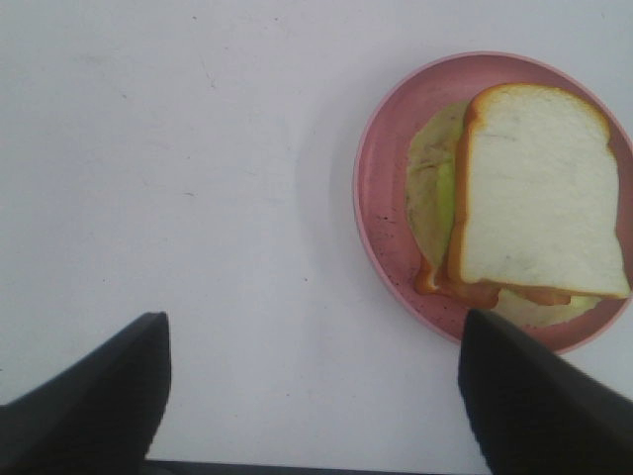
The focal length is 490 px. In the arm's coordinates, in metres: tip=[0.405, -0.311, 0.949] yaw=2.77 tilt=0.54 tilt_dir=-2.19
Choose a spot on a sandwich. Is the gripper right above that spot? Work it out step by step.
Sandwich: at (533, 199)
Spot straight below the gripper: (262, 315)
Gap right in the picture ≈ 0.162 m
Gap up in the picture ≈ 0.072 m
Picture right, in the arm's axes = (cos(yaw), sin(yaw)) = (cos(2.77), sin(2.77)) = (-0.932, 0.363)
Picture up, in the arm's axes = (-sin(yaw), cos(yaw)) = (-0.363, -0.932)
Move = gap right × picture right + gap up × picture up = 0.162 × (-0.932, 0.363) + 0.072 × (-0.363, -0.932) = (-0.177, -0.008) m
Target = tip + move = (0.405, -0.311) + (-0.177, -0.008) = (0.228, -0.319) m
Distance to move = √((-0.177)² + (-0.008)²) = 0.177 m
Lined up (within 0.02 m)? 0.177 ≥ 0.02, so no
